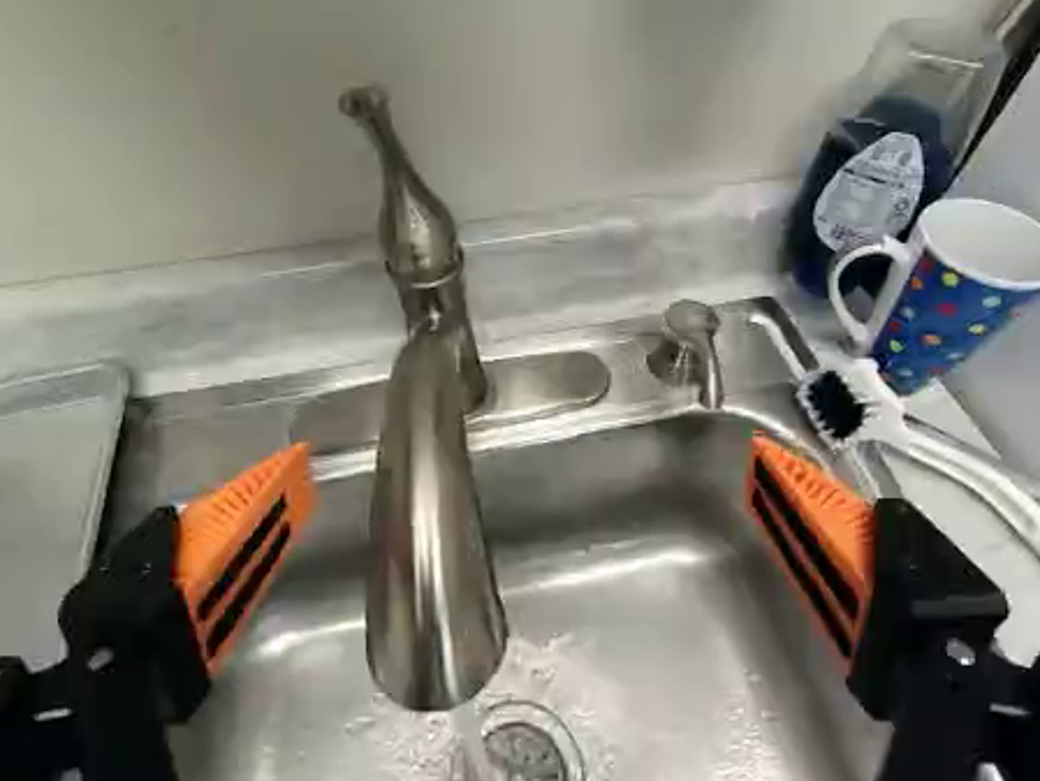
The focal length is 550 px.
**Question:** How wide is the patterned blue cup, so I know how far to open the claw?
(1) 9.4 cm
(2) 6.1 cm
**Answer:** (1)

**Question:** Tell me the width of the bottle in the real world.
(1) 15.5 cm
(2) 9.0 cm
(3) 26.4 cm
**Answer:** (2)

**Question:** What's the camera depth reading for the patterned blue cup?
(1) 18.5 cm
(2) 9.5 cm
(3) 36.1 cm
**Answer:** (3)

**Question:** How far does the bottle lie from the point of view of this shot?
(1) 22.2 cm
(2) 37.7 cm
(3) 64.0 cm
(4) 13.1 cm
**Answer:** (2)

